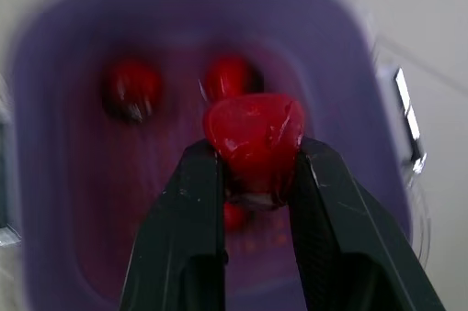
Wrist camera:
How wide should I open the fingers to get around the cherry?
19 millimeters
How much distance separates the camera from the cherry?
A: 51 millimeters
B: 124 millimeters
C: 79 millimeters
C
